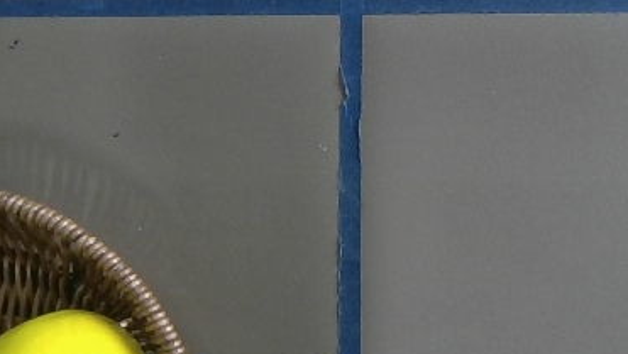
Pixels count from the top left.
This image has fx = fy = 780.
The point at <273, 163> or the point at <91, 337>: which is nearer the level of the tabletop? The point at <273, 163>
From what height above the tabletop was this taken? Approx. 35.2 centimeters
